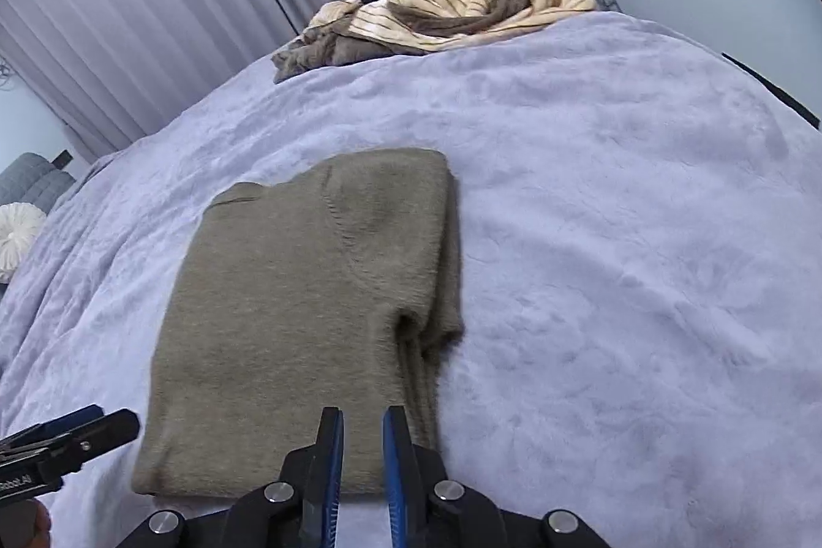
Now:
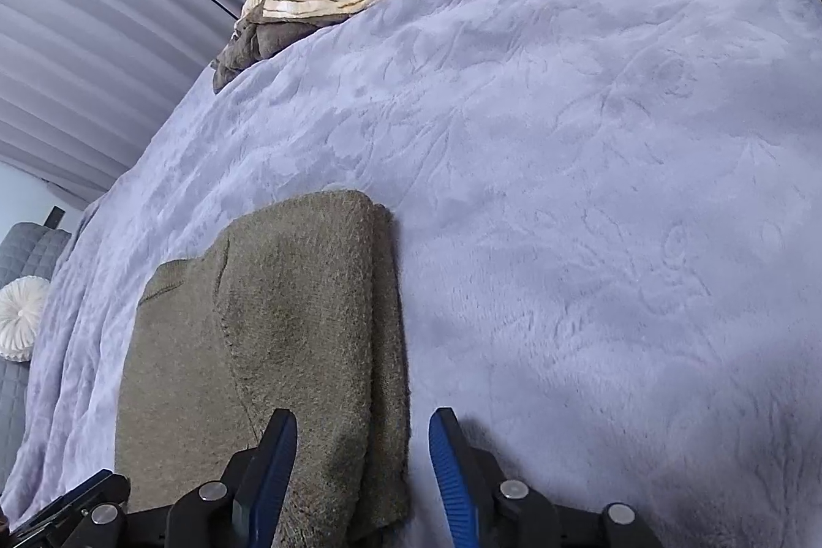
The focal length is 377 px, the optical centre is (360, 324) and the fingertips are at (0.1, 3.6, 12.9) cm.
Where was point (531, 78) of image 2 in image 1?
[557, 119]
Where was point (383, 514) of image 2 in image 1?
[449, 321]
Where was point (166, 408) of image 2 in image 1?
[250, 263]
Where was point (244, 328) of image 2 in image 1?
[347, 209]
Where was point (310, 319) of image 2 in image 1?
[402, 211]
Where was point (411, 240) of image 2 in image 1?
[467, 189]
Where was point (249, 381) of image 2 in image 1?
[349, 239]
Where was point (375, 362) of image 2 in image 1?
[443, 241]
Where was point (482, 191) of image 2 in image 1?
[520, 168]
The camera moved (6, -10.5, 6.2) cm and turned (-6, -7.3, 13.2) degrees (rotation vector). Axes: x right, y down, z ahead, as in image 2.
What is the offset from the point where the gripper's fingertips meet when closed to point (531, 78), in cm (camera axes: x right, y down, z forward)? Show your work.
In image 1: (557, 119)
Lens distortion: too large to triangulate
Depth ≈ 13.9 cm
Right of the camera ≈ 8.3 cm
Down from the camera ≈ -11.9 cm
From the fingertips = (right, down, depth) − fingertips = (8.3, -11.9, 13.9) − (0.1, 3.6, 12.9) = (8.2, -15.5, 1.0) cm
If I closed now, would that point be between the fingertips? no
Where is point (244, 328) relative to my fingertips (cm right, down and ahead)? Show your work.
In image 1: (347, 209)
Lens distortion: small
Without the rotation = (347, 209) rotated by (6, 7.3, -13.2) degrees = (364, 165)
Parallax in y = 165 − 328 = -163 px
Pixels from centre = 165 − 324 = -159 px
Depth = (focal length × move down − pixels from centre × move ahead) ÷ parallax = (377 × (-10.5) − (-159) × 6.2) ÷ (-163) = (-3958.5 − (-985.8)) ÷ (-163) = -2972.7 ÷ (-163) = 18.2 cm
Right of the camera ≈ -5.8 cm
Down from the camera ≈ 0.2 cm
From the fingertips = (right, down, depth) − fingertips = (-5.8, 0.2, 18.2) − (0.1, 3.6, 12.9) = (-5.9, -3.4, 5.3) cm
If I closed now, would that point be between the fingertips? no
